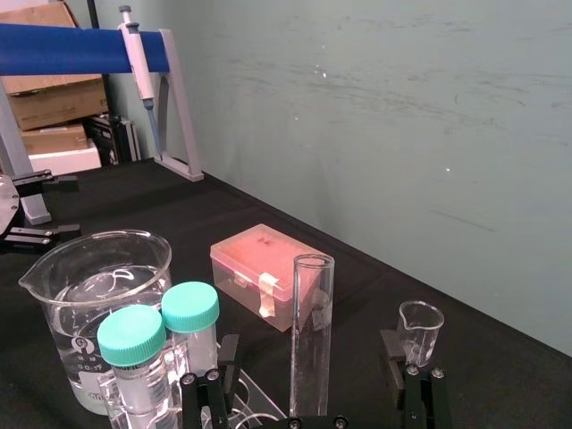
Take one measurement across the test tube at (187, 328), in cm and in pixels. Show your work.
True span ~ 2.8 cm
Opposite edges: (168, 328), (214, 328)
Span in pixels = 214 - 168 = 46 px
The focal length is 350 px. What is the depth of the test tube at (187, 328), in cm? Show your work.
Depth = focal length * true span / span in pixels = 350 * 2.8 / 46 = 21.3 cm
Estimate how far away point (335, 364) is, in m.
0.332
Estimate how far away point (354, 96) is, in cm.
76.5
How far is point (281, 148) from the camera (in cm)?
99.4
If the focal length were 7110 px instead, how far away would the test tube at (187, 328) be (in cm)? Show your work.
Depth = focal length * true span / span in pixels = 7110 * 2.8 / 46 = 432.8 cm
